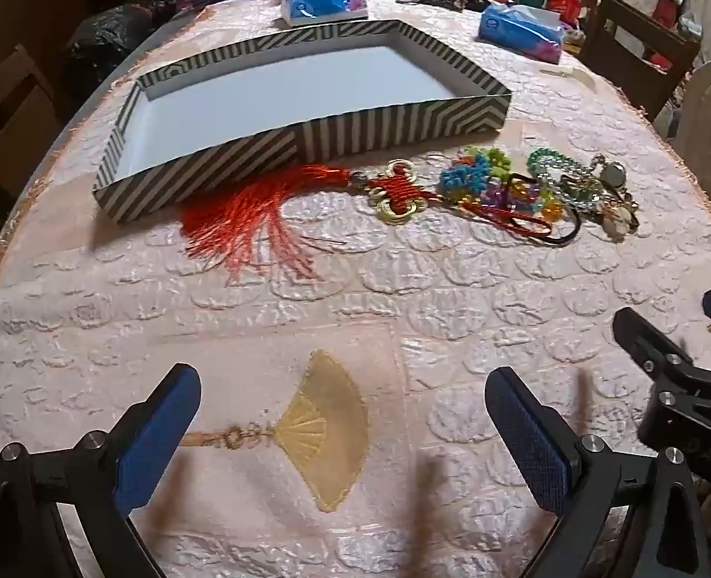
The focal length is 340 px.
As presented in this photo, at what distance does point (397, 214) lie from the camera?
0.681ft

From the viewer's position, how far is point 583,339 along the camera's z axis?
0.532 ft

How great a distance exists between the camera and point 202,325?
0.170 meters

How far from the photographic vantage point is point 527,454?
8.1 cm

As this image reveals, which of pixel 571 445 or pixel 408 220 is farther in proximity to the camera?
pixel 408 220

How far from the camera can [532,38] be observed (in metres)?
0.355

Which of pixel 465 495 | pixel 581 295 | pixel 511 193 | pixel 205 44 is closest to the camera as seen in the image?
pixel 465 495

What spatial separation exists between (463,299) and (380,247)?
55mm

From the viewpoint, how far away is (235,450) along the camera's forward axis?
137 mm

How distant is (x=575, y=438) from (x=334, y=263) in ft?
0.484

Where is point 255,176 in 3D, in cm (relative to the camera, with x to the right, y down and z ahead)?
(-6.8, -7.8, 22.1)

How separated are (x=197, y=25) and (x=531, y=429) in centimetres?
80.1

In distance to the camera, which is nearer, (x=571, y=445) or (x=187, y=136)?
(x=571, y=445)

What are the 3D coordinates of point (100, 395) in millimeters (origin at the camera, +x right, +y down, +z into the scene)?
(-140, 61, 145)

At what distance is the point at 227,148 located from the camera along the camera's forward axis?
19.2 centimetres

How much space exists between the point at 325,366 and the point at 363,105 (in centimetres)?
22.9

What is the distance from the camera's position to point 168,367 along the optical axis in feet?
0.515

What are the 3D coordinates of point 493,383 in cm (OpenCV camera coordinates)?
(4.8, 3.3, 10.8)

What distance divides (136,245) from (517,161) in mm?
290

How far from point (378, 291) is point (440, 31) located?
47.2 cm

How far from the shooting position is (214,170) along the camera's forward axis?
203 mm

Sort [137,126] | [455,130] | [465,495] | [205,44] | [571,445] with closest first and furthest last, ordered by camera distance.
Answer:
[571,445] < [465,495] < [455,130] < [137,126] < [205,44]

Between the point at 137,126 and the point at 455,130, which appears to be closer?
the point at 455,130
